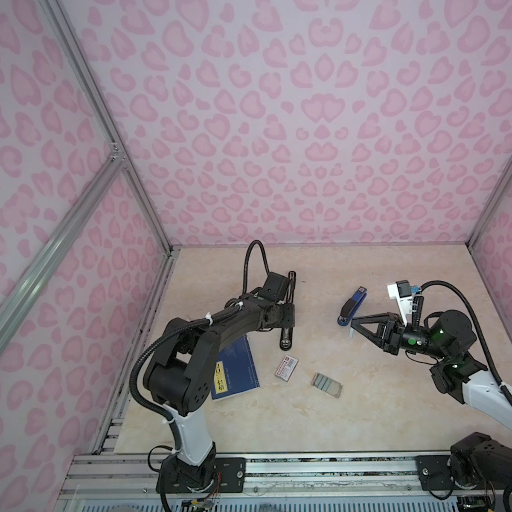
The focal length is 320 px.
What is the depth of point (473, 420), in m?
0.831
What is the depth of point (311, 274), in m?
1.156
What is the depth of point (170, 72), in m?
0.807
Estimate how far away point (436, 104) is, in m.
0.882
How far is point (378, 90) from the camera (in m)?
0.856
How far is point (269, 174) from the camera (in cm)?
103.5
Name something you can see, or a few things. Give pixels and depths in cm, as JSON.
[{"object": "aluminium front rail frame", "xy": [390, 484], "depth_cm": 73.5}]
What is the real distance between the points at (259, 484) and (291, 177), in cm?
85.8
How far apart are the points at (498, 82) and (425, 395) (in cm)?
85.3
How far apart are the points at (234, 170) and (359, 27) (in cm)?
50.9
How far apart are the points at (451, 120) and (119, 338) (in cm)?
117.2
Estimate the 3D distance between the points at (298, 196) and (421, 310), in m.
0.629
